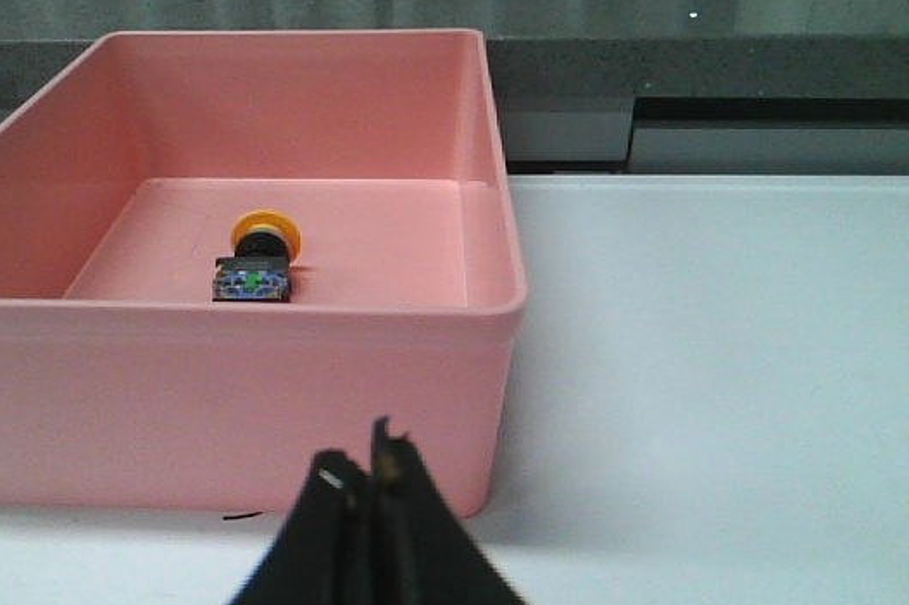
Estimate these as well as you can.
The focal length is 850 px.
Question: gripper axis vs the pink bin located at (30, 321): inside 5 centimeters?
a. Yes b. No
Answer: b. No

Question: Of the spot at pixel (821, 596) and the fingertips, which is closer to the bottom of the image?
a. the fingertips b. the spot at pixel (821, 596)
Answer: b. the spot at pixel (821, 596)

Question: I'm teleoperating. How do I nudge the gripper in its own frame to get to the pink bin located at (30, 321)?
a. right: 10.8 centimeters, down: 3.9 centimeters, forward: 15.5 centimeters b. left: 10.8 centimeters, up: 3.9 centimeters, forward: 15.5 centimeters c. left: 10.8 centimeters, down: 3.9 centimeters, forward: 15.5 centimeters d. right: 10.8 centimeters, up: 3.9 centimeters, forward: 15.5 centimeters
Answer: c. left: 10.8 centimeters, down: 3.9 centimeters, forward: 15.5 centimeters

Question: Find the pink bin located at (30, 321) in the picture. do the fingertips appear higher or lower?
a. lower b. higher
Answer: a. lower

